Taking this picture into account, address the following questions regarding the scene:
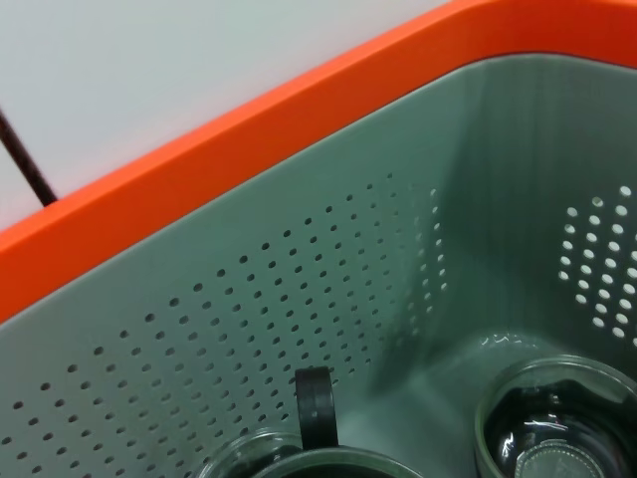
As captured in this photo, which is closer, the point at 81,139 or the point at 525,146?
the point at 81,139

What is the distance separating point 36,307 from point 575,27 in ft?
0.684

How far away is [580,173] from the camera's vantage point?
0.252 metres

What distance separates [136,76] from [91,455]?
0.472 ft

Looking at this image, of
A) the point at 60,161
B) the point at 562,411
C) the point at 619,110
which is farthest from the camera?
the point at 562,411

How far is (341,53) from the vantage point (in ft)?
0.756

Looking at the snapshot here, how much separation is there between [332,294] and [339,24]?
11.5cm

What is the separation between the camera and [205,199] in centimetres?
21.0

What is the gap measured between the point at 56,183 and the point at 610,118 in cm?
19.7

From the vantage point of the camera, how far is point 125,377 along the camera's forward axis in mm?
227

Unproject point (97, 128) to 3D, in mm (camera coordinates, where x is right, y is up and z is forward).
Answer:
(-67, 35, 190)

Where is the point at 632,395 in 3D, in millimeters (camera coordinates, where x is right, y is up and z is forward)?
(139, -67, 265)

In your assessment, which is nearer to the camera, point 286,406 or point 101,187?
point 101,187

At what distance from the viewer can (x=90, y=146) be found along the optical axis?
0.191 m

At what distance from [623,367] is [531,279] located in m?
0.059

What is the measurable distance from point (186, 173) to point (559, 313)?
211 millimetres

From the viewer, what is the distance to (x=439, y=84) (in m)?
0.246

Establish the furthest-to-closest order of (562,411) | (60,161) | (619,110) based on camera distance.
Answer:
1. (562,411)
2. (619,110)
3. (60,161)

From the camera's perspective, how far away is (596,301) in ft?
0.942

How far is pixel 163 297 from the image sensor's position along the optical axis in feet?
0.719

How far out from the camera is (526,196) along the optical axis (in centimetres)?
28.2

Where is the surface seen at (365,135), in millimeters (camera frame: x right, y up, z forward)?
(21, 42, 239)

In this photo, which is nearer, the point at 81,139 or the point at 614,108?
the point at 81,139
